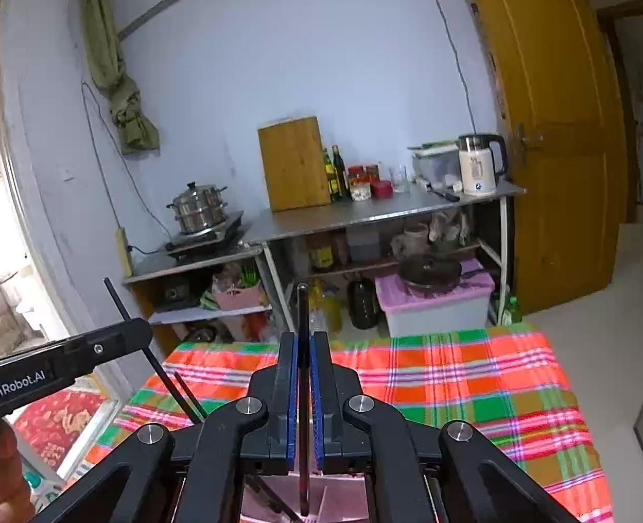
Which has the larger depth value, the spot at (92, 236) or the spot at (542, 406)?
Answer:
spot at (92, 236)
what is distance of the spot at (412, 293) to the camera
Answer in metres.
Answer:
1.36
How far from the camera would you say the spot at (161, 299) is (metres)?
Answer:
1.51
Distance from the spot at (542, 406) to the spot at (427, 46) (metres)?
Answer:
1.62
How do the spot at (175, 257) and the spot at (285, 406) compare, which is closer to the camera?
Answer:
spot at (285, 406)
is the spot at (427, 46) closer than 2 metres to the camera
Answer:
yes
How far are the spot at (175, 257) and the spot at (92, 236) from each other (metres)?
Answer:
0.41
